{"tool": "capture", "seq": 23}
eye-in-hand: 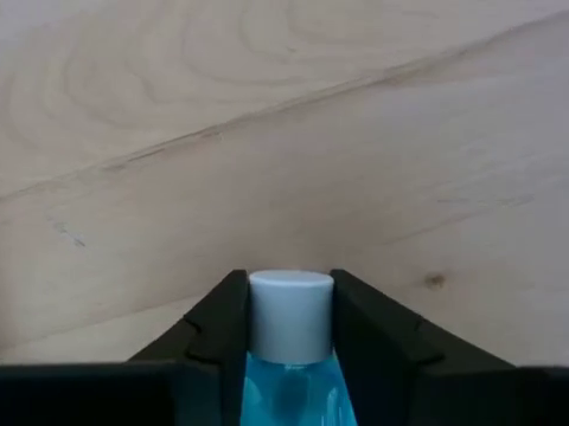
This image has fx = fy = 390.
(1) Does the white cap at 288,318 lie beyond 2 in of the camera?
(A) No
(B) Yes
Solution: B
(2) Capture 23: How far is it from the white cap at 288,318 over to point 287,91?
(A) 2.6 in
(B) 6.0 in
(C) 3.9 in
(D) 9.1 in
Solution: A
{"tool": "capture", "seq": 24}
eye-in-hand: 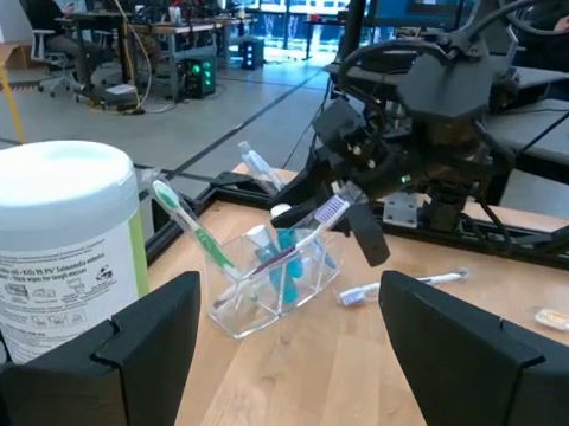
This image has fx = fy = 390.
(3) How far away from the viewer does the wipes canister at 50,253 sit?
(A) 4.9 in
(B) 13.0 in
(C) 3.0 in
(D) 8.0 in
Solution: D
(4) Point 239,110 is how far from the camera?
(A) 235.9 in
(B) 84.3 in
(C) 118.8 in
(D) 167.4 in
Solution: D
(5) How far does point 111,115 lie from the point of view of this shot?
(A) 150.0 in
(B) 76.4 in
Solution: A
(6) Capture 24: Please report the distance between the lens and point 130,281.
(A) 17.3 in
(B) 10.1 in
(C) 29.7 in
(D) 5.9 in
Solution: B
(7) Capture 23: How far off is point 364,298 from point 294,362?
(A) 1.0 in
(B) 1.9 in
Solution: A
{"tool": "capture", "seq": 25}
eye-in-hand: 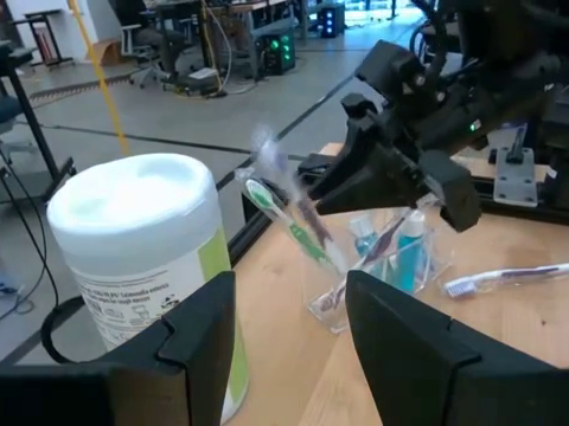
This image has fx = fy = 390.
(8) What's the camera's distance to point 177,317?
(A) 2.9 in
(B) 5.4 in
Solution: A
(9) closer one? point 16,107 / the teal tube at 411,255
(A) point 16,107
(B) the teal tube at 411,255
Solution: B
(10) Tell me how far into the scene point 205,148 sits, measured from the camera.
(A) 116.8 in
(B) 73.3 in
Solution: A
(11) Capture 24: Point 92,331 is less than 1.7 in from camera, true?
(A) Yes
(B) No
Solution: B
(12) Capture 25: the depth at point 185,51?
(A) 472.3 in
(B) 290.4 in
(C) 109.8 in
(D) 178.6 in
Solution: D
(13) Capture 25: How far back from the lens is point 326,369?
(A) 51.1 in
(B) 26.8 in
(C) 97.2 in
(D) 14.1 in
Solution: D
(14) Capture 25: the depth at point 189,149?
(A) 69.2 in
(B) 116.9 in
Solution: B
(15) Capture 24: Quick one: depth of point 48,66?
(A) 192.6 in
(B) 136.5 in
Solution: A
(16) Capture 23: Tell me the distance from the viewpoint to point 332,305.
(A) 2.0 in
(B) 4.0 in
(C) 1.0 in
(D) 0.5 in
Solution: B
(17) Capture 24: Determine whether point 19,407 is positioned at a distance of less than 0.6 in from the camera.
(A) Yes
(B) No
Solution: B
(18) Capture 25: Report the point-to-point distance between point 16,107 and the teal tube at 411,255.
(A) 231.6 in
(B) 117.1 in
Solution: B
